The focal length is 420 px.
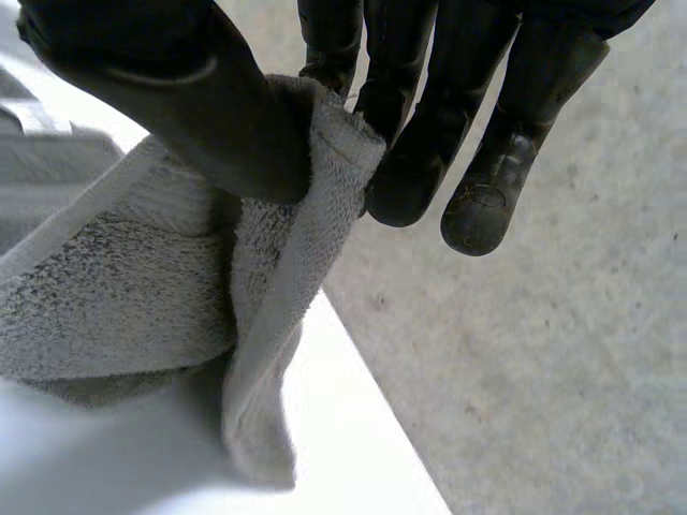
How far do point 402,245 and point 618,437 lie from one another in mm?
379

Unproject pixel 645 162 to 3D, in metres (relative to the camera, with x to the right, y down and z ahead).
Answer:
(0.385, -0.115, 0.526)

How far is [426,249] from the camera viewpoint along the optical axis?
63.9cm

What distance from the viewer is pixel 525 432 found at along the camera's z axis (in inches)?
22.80

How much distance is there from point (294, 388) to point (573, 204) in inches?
17.12

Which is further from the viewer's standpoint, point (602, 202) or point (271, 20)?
point (271, 20)

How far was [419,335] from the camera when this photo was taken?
64.2 centimetres

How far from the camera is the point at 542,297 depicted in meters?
0.57

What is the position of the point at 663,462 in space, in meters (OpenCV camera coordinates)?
(0.398, 0.257, 0.515)

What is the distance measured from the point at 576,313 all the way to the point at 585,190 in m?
0.16

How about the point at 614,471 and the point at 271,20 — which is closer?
the point at 614,471

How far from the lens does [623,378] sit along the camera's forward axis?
1.749ft

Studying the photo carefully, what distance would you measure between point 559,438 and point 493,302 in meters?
0.20

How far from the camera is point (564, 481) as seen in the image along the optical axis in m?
0.56

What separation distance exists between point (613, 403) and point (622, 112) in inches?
14.77

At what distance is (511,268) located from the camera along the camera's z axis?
23.21 inches

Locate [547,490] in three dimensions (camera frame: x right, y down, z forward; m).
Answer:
(0.282, 0.321, 0.566)

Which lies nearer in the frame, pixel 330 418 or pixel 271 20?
pixel 330 418

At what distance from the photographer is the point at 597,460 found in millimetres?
543

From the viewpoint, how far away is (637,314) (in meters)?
0.53

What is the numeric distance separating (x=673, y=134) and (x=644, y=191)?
75 millimetres
